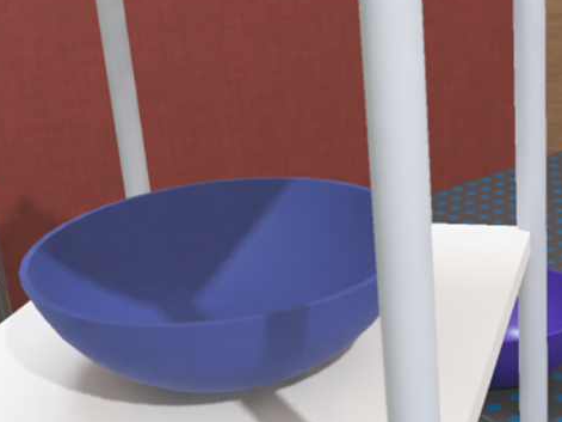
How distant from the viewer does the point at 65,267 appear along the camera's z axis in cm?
43.4

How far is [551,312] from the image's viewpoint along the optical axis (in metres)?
0.80

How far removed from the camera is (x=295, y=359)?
359 mm

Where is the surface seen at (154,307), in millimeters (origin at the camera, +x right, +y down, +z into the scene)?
(-56, 43, 454)

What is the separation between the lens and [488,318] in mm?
432

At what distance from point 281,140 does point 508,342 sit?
21.39 inches

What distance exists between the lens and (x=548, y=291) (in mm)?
809

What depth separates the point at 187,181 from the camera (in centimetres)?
113.7

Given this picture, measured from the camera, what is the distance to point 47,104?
40.43 inches

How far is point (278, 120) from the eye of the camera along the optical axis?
118.5cm

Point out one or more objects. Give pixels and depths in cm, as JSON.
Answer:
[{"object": "bowl", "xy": [212, 277], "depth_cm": 47.1}]

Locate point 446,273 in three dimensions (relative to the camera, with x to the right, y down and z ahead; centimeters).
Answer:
(7.7, 2.9, 48.0)
